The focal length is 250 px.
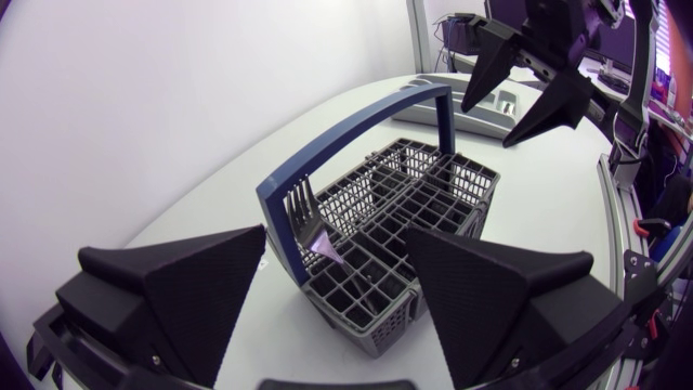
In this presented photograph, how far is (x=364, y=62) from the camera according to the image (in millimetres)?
1003

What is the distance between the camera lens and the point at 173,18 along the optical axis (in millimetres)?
420

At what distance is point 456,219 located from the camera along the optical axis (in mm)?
211

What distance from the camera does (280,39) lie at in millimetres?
681

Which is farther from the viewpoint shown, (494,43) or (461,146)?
(461,146)

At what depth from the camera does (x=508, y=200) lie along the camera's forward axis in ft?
1.090

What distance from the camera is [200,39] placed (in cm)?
50.0

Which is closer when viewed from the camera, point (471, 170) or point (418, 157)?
point (471, 170)

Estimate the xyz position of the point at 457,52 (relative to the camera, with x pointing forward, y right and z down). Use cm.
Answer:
(120.5, 72.4, -74.3)

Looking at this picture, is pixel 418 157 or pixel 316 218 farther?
pixel 418 157

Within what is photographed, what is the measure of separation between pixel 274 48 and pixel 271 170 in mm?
404

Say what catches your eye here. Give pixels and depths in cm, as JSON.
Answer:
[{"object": "silver fork", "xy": [306, 206], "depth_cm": 15.6}]

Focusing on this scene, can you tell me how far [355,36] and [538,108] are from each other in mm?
963

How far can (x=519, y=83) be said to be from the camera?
0.718m

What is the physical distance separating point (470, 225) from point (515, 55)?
0.164 meters

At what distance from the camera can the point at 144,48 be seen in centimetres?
39.2

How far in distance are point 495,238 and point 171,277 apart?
14.41 inches

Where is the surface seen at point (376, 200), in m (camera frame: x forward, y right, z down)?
(0.248, 0.041, 0.025)
